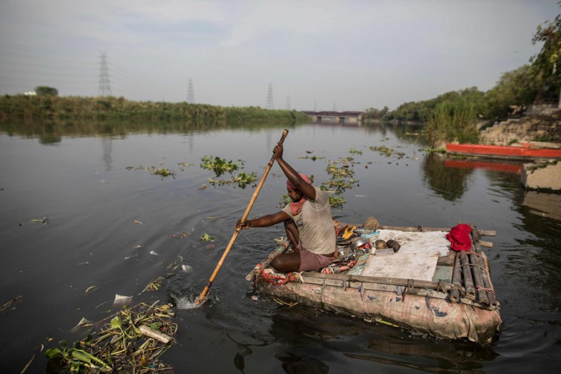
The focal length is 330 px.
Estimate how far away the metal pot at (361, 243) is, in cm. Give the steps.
Edges: (350, 244), (369, 241)
True span ≈ 35.8 cm
Span in the image = sqrt((369 - 350)^2 + (244 - 241)^2) = 19 px
Distance = focal length * true span / span in the image = 330 * 35.8 / 19 = 621.8 cm
